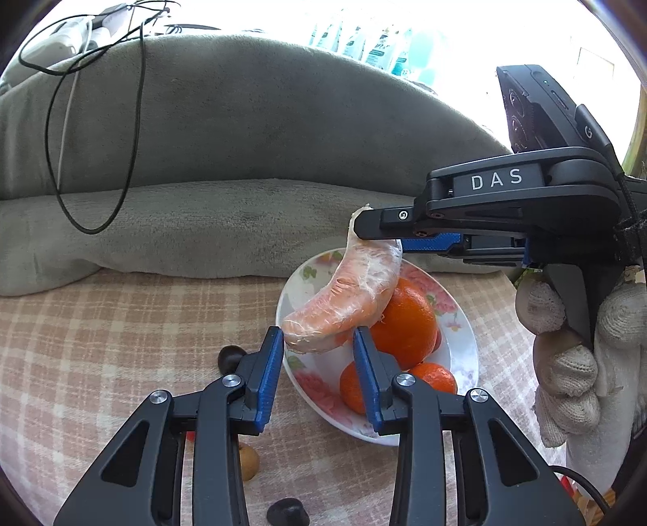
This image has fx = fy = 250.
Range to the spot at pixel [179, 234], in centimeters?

I'd estimate 17.0 centimeters.

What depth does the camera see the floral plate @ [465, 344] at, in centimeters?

I'd estimate 19.5 centimeters.

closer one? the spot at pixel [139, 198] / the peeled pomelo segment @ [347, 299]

The peeled pomelo segment @ [347, 299] is closer to the camera.

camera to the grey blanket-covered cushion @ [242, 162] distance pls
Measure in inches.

The depth is 7.7 inches.

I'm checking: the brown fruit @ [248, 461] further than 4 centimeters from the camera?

Yes

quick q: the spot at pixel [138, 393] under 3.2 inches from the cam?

No

